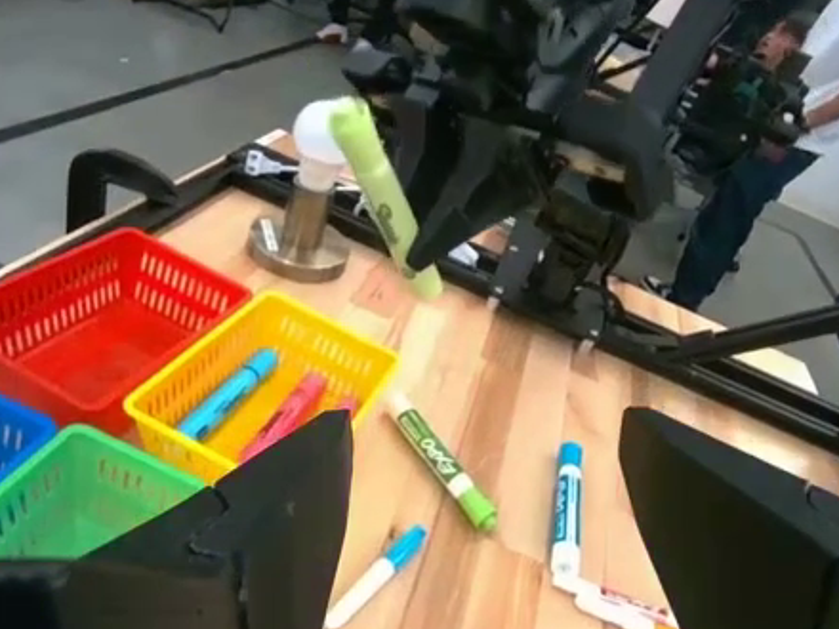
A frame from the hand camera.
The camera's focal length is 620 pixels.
<question>If the robot shifts sideways to the camera's right, does it go toward or away from the yellow bin @ (x=277, y=324)?</question>
<answer>Away from</answer>
<question>To put the yellow bin @ (x=277, y=324) dead centre, is aiming the camera a bit more to the left the correct fix?</question>
<answer>Yes</answer>
